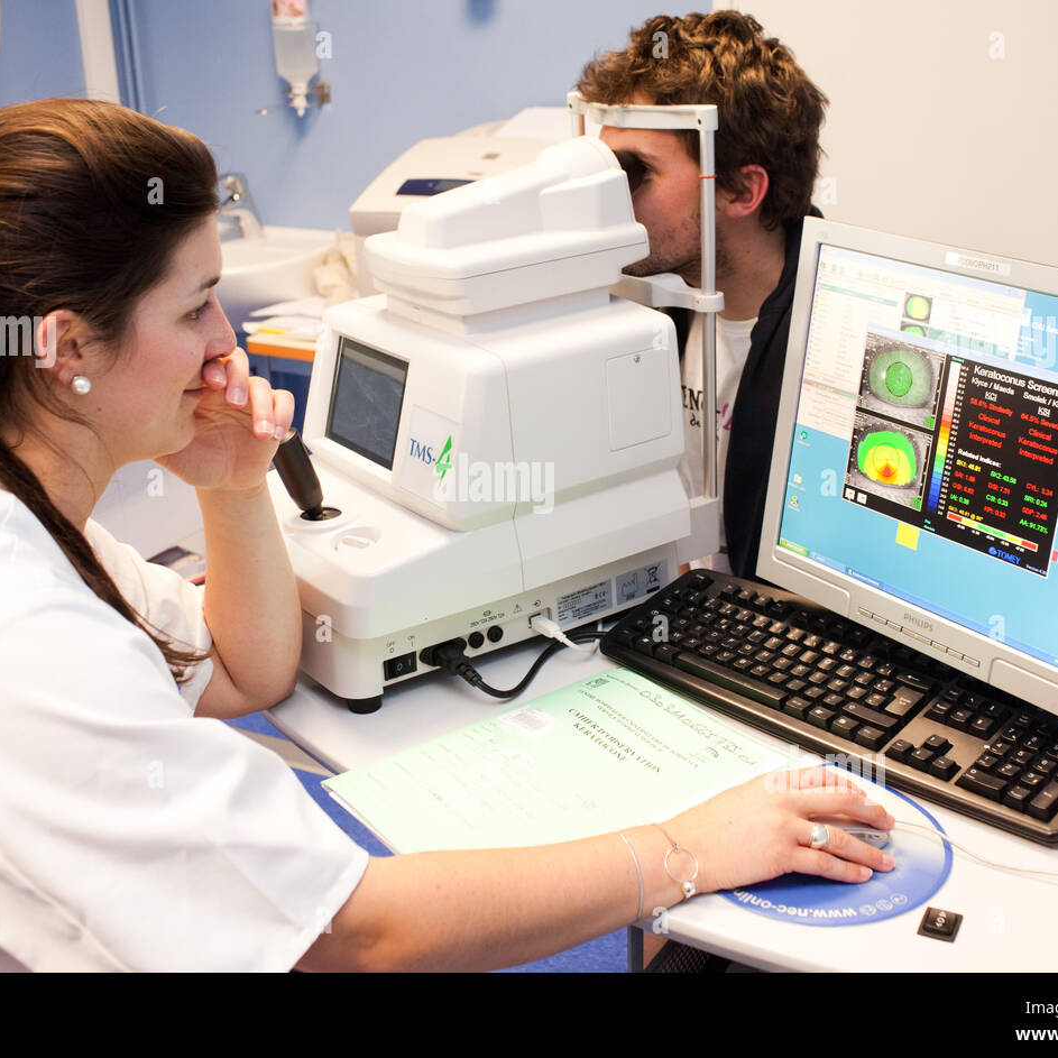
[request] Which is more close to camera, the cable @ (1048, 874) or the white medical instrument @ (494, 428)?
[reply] The closer one is the cable.
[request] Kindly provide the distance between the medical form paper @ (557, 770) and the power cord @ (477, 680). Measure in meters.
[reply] It's about 0.13 meters.
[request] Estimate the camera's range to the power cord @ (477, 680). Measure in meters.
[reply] The depth is 1.44 meters.
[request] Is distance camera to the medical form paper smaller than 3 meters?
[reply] yes
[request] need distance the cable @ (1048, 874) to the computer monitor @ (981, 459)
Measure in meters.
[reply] Somewhere around 0.28 meters.
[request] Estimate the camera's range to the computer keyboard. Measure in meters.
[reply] Depth: 1.35 meters.
